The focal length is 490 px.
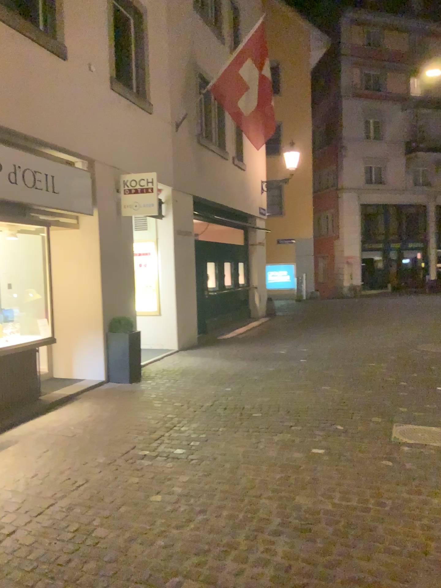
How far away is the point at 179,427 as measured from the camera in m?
4.82

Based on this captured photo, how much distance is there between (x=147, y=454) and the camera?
164 inches

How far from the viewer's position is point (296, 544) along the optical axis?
2707 millimetres

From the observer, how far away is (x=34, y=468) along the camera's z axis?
3.97 metres

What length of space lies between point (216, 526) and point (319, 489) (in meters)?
0.80

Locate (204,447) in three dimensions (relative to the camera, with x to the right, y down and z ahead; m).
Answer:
(-0.13, 1.39, 4.24)

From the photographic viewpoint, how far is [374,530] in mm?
2793

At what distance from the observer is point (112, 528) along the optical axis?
9.91 ft

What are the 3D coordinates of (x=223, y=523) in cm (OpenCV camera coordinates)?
(2, 144, 297)

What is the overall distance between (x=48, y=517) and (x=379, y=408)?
3.29m

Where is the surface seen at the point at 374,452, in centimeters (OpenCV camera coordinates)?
(124, 132, 390)

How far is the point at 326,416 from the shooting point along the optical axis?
4.87 m

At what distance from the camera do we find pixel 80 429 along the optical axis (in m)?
4.84

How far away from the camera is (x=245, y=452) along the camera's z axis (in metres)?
4.07
